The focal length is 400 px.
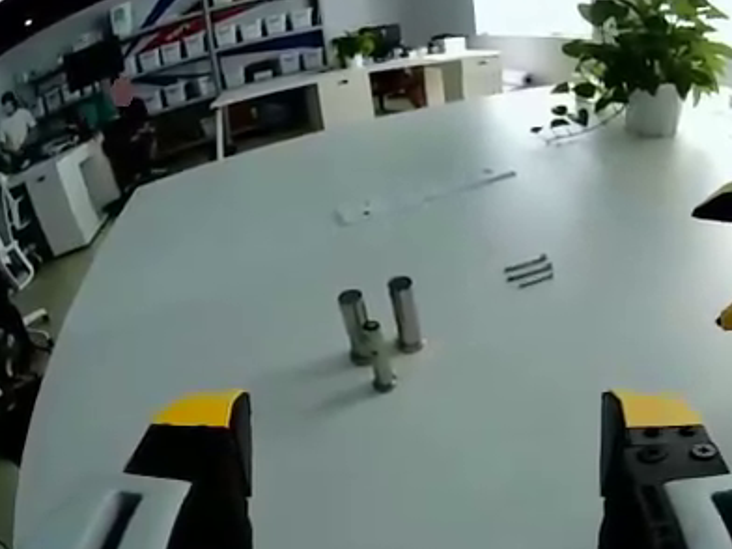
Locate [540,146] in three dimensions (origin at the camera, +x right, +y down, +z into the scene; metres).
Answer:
(0.340, -0.247, 0.691)

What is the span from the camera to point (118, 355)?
376 millimetres

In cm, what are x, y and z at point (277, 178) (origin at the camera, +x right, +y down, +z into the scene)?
(-18.3, -19.0, 77.2)

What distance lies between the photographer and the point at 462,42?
334.2 cm

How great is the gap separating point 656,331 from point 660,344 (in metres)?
0.017

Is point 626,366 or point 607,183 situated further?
point 607,183

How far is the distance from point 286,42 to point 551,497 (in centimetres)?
542.1

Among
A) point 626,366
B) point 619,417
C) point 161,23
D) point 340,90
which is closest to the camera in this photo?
point 619,417

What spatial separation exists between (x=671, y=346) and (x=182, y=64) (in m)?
5.512

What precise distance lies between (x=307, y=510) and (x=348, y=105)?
2889 millimetres

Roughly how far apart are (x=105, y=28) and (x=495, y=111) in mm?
5541

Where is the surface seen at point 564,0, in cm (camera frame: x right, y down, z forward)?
(162.4, -227.5, 241.7)

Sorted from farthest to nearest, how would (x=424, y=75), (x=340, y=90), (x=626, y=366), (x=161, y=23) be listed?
(x=161, y=23)
(x=424, y=75)
(x=340, y=90)
(x=626, y=366)

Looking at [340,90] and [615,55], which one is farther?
[340,90]

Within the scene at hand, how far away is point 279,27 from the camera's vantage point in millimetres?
4330

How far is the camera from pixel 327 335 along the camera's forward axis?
361mm

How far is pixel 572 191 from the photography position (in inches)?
20.09

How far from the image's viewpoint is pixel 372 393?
0.298 m

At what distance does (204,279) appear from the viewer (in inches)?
19.09

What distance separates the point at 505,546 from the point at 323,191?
23.10 inches

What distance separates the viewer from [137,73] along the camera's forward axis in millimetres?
4078

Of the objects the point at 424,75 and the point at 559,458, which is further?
the point at 424,75

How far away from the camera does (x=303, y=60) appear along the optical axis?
459.9cm
